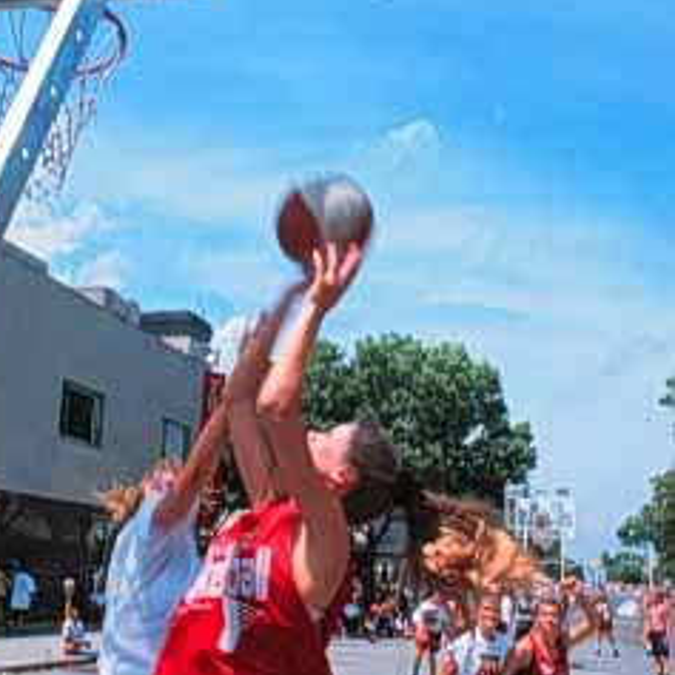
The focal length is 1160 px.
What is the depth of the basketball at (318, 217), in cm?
226.0
